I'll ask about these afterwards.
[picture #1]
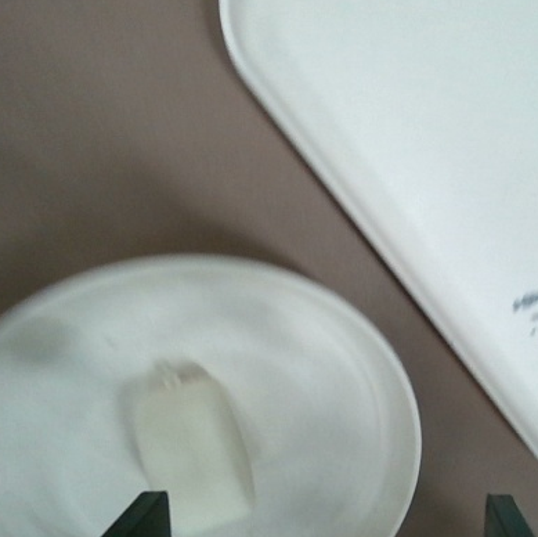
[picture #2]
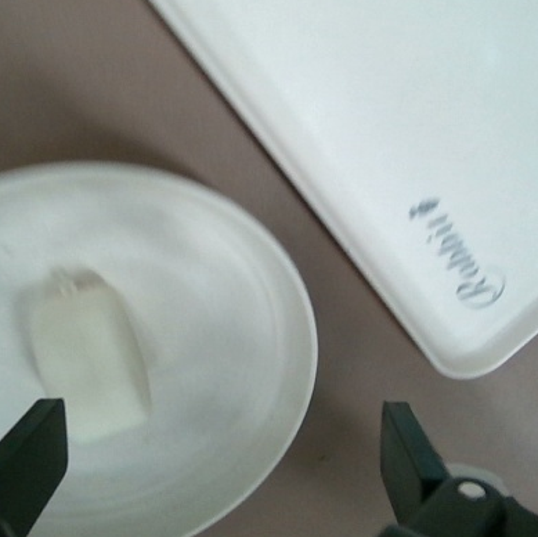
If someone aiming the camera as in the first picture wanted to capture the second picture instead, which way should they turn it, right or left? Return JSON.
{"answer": "right"}

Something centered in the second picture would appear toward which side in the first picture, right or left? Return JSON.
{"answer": "right"}

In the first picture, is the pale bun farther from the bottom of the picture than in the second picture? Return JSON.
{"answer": "no"}

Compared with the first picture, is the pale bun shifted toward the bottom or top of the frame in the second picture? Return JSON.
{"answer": "top"}

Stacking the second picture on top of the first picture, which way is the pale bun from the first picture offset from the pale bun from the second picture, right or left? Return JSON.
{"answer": "right"}

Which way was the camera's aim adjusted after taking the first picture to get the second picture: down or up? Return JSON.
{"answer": "down"}

